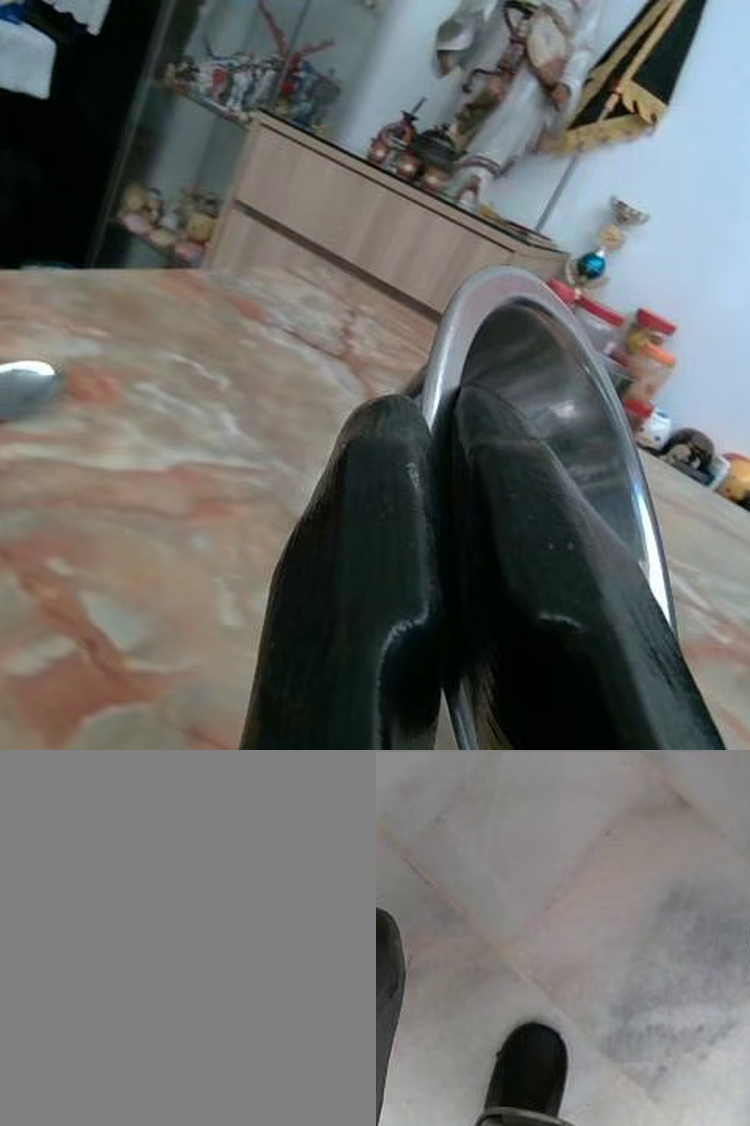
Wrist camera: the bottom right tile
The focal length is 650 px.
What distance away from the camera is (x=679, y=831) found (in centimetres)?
67.9

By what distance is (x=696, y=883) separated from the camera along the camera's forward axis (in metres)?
0.678

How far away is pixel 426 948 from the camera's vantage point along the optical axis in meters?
0.661

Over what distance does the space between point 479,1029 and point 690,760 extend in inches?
14.15

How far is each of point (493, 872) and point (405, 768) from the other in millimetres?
148

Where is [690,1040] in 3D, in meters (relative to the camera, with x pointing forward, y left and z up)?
(0.672, -0.127, -0.102)

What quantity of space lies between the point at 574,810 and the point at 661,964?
184 mm

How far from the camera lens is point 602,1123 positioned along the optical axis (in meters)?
0.666

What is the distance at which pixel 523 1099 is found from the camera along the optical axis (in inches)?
24.25

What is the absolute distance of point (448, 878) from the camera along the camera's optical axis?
665 millimetres

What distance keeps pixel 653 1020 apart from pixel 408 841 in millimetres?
314

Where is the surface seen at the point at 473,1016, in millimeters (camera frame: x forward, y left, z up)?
(661, 92, -79)

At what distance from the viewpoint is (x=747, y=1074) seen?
2.215ft

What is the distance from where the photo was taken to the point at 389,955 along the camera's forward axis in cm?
9.7

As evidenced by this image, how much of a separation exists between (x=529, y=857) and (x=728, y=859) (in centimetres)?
20.8

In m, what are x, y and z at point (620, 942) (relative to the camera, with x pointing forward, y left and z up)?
(0.672, -0.057, -0.003)

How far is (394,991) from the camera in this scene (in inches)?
4.07

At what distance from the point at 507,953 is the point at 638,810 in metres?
0.204
